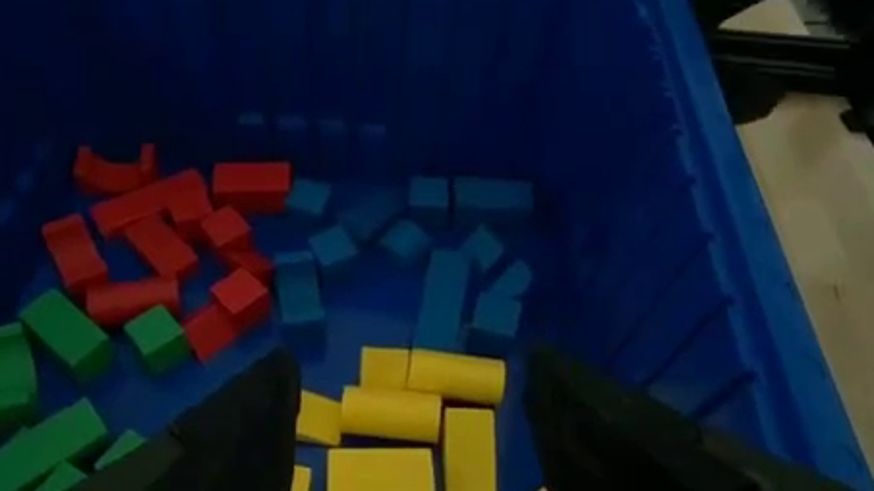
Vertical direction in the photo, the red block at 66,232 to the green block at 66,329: down.
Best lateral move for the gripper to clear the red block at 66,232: right.
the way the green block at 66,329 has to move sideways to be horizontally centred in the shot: right.
